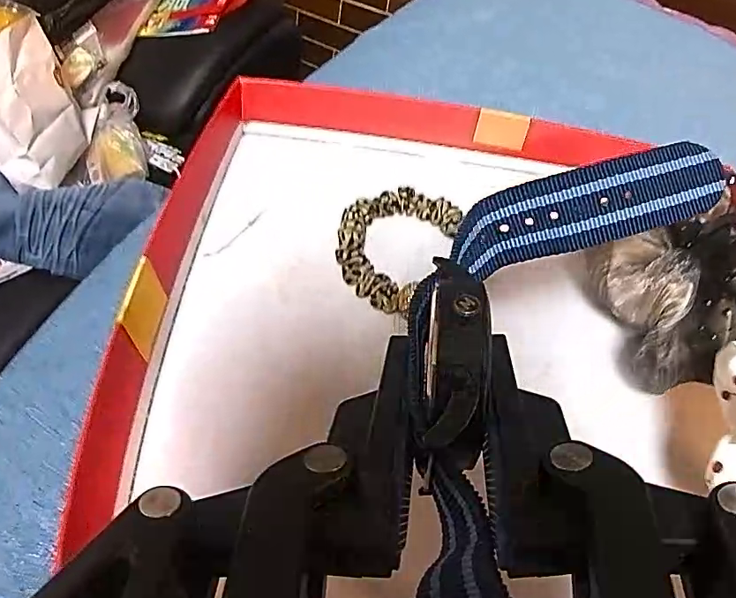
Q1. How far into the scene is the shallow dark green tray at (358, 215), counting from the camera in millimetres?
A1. Not in this picture.

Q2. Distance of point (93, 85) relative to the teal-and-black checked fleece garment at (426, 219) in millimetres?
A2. No teal-and-black checked fleece garment visible.

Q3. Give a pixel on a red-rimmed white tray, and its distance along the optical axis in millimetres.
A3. (171, 230), 174 mm

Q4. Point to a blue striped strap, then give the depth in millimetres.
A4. (595, 200), 124 mm

